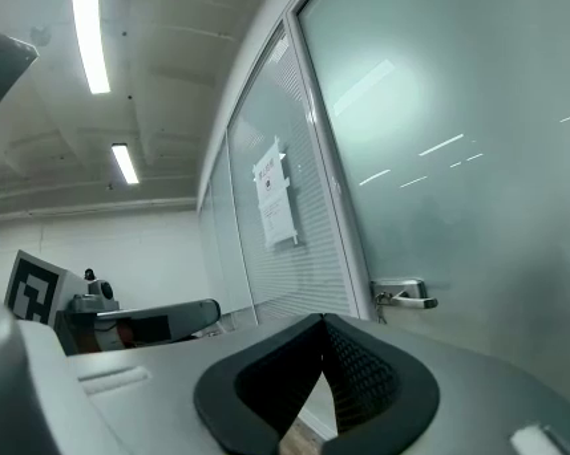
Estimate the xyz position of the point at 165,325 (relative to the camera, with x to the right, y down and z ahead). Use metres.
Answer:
(-0.099, 0.078, 0.149)

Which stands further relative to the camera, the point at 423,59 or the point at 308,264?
the point at 308,264

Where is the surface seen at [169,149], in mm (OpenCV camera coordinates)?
(-2193, -1414, 3476)

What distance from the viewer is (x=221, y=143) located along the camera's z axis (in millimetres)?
1787

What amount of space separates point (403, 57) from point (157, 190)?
471.8 cm

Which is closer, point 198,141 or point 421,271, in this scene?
point 421,271

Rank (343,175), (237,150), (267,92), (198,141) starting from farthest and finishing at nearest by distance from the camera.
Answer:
(198,141) → (237,150) → (267,92) → (343,175)

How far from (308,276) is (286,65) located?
2.990 feet

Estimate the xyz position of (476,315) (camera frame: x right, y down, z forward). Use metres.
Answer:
(0.370, 0.184, 0.267)

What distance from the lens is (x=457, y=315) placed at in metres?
0.304

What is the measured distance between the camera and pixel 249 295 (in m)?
1.442

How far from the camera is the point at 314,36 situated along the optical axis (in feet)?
1.945

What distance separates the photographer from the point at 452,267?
1.025 ft

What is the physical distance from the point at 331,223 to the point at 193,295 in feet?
14.140

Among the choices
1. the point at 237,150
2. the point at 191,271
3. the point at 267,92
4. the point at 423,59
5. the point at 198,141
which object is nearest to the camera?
the point at 423,59

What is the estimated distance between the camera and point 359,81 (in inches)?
17.91

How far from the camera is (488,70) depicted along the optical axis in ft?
0.599

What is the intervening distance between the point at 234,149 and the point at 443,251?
147.0cm

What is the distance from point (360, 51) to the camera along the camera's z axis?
0.428 metres

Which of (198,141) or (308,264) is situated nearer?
(308,264)

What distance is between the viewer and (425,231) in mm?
360

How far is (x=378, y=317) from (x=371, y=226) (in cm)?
26.6

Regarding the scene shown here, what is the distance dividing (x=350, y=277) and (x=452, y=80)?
0.546m
